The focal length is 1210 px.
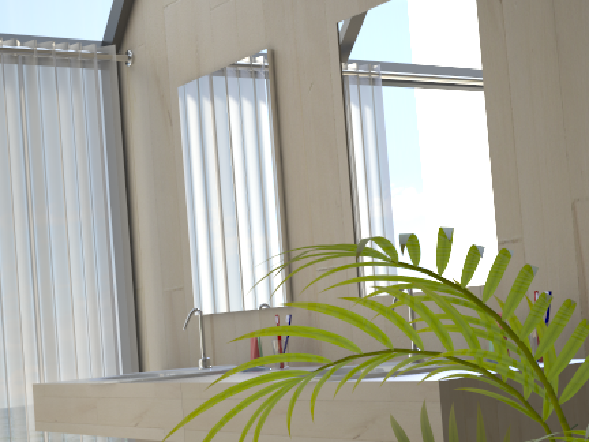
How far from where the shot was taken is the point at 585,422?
280 cm

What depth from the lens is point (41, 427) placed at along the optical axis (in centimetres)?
453

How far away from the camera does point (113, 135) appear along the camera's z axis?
16.3ft

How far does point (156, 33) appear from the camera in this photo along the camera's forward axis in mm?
4848

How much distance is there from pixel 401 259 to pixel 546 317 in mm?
688

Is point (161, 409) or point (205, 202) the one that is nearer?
point (161, 409)

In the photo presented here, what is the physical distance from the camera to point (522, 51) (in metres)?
3.09

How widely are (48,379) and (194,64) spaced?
1.34 meters

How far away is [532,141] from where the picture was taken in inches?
121

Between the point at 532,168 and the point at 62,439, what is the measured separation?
2411 millimetres

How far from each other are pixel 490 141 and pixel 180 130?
178cm

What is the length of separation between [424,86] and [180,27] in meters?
1.51

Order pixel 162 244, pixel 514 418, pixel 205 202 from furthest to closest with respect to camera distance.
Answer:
pixel 162 244 → pixel 205 202 → pixel 514 418

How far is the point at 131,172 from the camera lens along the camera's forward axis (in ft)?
16.6

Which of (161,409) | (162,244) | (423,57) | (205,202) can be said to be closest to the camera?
(423,57)

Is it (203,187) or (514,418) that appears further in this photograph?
(203,187)

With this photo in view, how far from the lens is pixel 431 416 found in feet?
8.52

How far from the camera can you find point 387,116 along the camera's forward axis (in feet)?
11.8

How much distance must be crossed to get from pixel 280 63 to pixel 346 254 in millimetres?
2939

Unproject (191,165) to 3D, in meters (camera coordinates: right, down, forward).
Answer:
(-0.38, -0.21, 4.58)

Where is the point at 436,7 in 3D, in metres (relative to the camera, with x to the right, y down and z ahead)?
(0.40, -0.60, 3.39)

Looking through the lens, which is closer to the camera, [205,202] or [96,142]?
[205,202]

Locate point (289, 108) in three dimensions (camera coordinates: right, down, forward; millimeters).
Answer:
(-14, -373, 4038)
